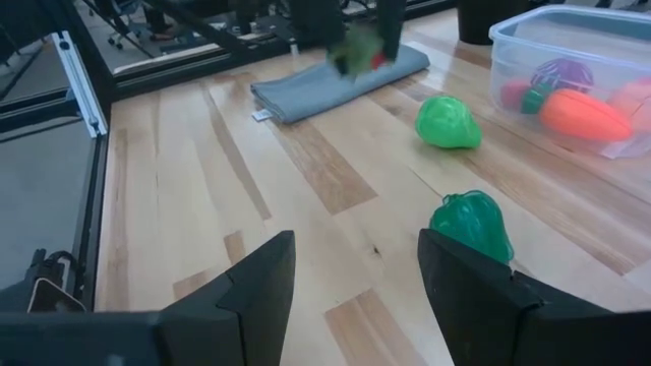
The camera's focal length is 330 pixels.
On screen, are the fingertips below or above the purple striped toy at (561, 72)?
below
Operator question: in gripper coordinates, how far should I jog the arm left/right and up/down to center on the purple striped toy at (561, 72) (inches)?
right 7.6 in, up 1.9 in
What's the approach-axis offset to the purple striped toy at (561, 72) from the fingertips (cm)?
20.6 cm
